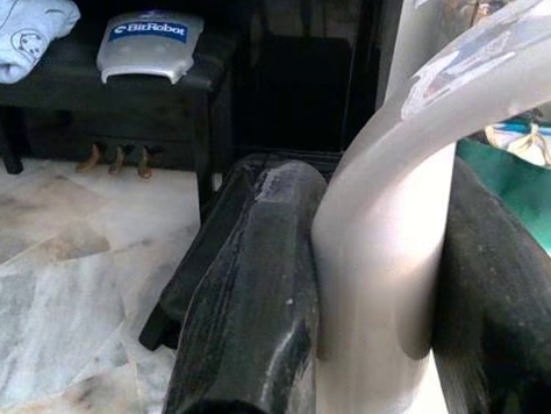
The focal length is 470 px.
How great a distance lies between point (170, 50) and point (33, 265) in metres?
0.588

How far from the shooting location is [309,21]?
3.275 ft

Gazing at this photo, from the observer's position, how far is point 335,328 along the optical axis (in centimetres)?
7.3

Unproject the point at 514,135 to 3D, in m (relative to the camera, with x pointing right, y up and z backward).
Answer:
(0.611, 0.183, -1.145)

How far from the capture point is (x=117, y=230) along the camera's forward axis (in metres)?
1.157

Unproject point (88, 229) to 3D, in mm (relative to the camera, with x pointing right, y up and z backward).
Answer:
(-454, -53, -1158)

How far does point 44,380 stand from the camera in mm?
857

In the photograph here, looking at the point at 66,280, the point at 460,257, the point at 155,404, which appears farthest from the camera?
the point at 66,280

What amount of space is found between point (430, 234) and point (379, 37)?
936 mm

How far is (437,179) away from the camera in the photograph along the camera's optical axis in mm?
60

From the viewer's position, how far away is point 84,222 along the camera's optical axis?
1.176 meters

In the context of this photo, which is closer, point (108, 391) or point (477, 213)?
point (477, 213)

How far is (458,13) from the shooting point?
3.891 ft

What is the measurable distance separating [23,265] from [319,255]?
1147mm

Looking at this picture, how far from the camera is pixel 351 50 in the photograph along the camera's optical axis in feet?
3.360

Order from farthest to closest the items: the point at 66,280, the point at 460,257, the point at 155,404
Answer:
1. the point at 66,280
2. the point at 155,404
3. the point at 460,257

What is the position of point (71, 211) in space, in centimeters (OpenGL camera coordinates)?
(-52.0, -0.8, -121.1)

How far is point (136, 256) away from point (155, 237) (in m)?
0.072

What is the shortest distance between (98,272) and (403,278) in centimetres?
107.3

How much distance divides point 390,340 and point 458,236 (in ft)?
0.063

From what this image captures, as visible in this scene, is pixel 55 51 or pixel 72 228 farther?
pixel 72 228

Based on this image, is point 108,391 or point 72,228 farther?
point 72,228

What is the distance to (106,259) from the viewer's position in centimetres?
108.1
